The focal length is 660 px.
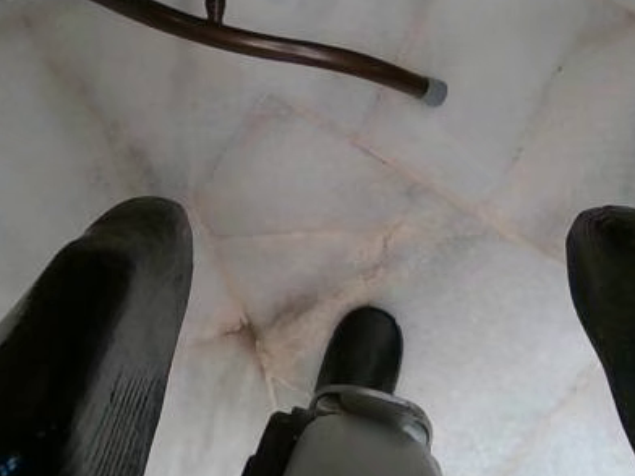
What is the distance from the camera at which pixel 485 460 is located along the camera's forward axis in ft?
2.07

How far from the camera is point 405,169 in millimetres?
658

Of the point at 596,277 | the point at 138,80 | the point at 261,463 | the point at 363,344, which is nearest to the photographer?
the point at 596,277

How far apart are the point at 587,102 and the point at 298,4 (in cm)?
31.0

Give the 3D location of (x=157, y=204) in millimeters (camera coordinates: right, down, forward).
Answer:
(-25, -5, 103)

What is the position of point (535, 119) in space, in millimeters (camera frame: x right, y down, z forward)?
(215, -118, 649)

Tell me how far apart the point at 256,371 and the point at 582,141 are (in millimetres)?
393

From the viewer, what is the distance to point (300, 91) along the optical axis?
675 mm

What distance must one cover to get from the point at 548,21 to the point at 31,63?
561 millimetres

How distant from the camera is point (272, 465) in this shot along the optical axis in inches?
11.52

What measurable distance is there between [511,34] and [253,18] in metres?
0.27

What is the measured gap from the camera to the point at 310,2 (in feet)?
2.24

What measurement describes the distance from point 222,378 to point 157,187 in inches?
8.26

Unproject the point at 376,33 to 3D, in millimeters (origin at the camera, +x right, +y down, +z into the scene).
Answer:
(61, -213, 673)

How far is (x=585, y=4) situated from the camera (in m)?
0.65

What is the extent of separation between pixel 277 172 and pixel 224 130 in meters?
0.07

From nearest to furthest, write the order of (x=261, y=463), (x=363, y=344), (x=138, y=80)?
(x=261, y=463)
(x=363, y=344)
(x=138, y=80)

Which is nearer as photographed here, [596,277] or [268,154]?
[596,277]

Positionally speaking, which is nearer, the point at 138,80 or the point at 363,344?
the point at 363,344

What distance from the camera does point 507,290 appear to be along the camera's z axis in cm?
63.8

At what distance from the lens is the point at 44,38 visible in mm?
719

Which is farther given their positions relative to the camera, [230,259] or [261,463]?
[230,259]

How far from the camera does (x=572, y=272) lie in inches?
4.24
